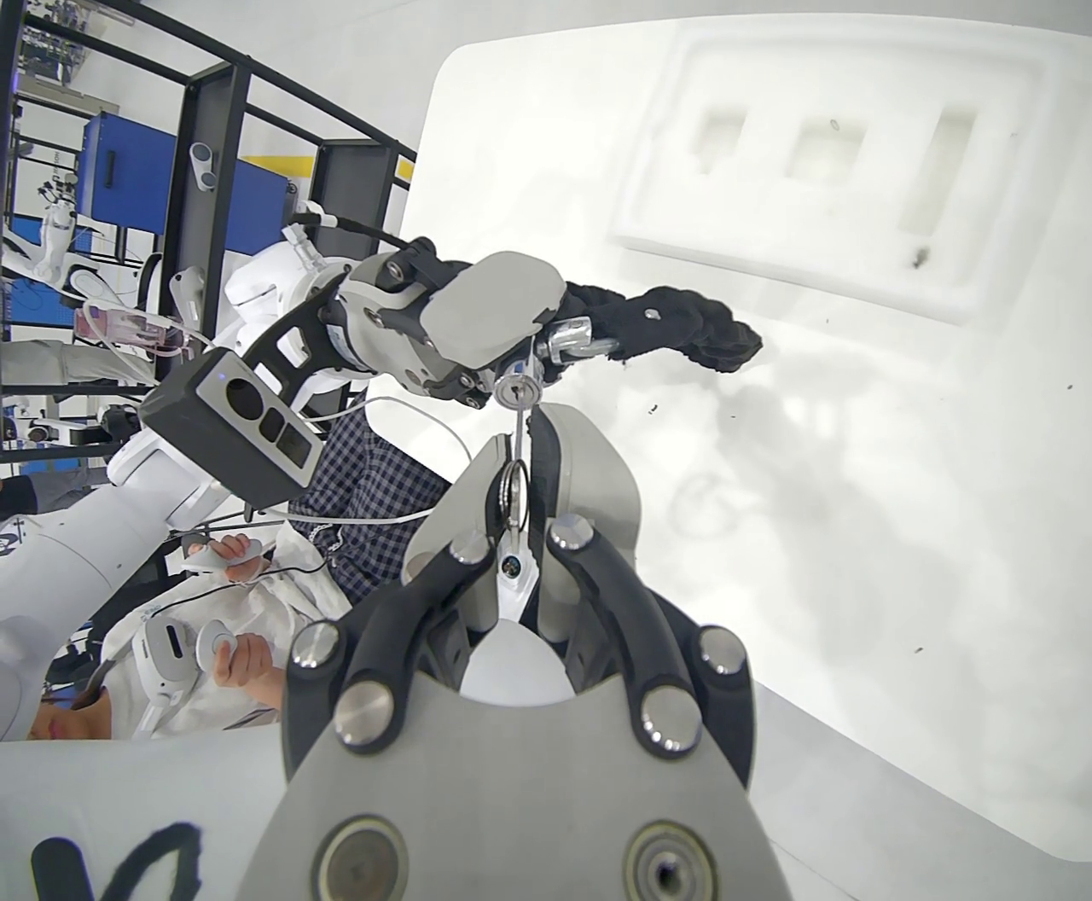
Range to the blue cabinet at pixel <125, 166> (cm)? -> around 137.7 centimeters
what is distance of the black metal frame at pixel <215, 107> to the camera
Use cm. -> around 75.2 centimeters
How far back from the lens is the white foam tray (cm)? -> around 28.1 centimeters
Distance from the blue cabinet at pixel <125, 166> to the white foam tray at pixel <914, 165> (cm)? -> around 225.5 centimeters
